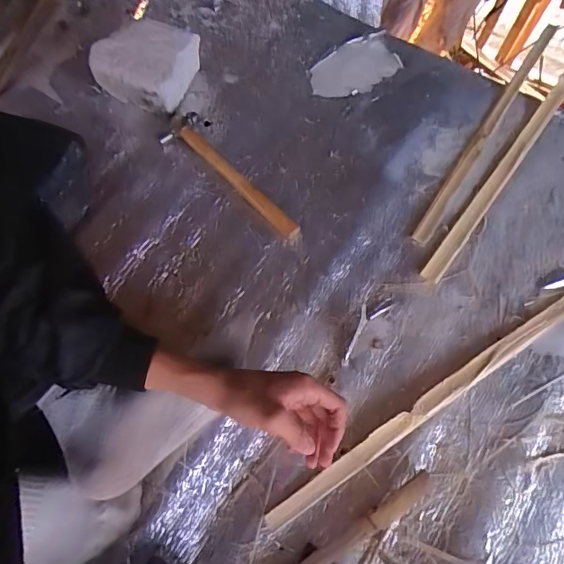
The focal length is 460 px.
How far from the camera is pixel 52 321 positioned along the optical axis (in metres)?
0.424

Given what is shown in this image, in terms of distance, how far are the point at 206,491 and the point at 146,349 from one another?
193 mm

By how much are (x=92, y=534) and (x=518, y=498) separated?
0.464 meters

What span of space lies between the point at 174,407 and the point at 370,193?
0.404 metres

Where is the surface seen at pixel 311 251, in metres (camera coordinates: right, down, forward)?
(0.041, -0.043, 0.651)

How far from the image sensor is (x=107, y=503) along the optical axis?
1.634ft

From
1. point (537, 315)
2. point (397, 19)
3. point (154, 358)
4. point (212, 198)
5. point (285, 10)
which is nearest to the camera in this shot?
point (154, 358)

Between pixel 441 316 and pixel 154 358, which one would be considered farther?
pixel 441 316

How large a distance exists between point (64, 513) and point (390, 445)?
36.4cm

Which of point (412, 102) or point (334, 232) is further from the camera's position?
point (412, 102)

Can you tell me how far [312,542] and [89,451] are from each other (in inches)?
10.31

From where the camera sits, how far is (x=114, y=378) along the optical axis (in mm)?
482

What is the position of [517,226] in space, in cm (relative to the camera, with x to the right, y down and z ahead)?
(33.6, -7.9, 65.8)

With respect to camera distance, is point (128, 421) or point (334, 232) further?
point (334, 232)

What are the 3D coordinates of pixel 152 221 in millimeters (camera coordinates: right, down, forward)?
(-188, -88, 671)

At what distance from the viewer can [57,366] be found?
1.439ft

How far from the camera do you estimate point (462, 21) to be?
3.916 ft

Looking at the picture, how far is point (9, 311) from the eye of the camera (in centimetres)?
41.6

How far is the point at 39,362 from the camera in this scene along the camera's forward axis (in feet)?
1.429

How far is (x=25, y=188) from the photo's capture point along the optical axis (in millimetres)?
648

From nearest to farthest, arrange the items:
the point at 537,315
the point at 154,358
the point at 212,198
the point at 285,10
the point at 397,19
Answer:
1. the point at 154,358
2. the point at 537,315
3. the point at 212,198
4. the point at 285,10
5. the point at 397,19

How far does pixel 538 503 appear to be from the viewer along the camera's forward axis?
514 millimetres

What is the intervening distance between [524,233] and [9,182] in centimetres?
73.0
